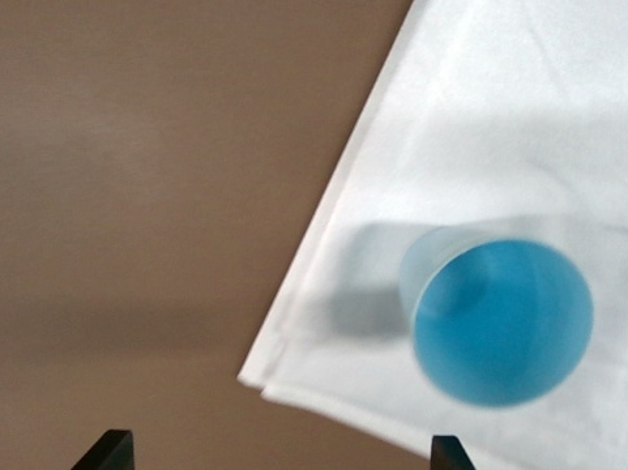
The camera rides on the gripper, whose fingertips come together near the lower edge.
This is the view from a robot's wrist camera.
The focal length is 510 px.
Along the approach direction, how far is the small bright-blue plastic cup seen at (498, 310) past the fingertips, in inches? 4.6in or so.
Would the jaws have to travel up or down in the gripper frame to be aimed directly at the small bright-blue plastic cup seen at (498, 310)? It's up.
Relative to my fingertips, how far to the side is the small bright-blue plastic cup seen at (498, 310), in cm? Roughly 11.1cm right.
